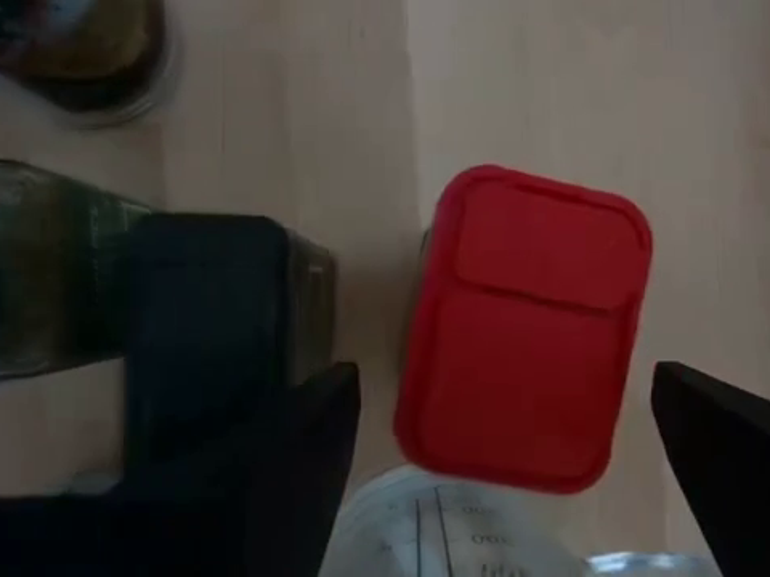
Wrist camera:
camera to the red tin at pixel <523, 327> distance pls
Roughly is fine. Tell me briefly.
The distance between the lens and the red tin at pixel <523, 327> is 4 inches.
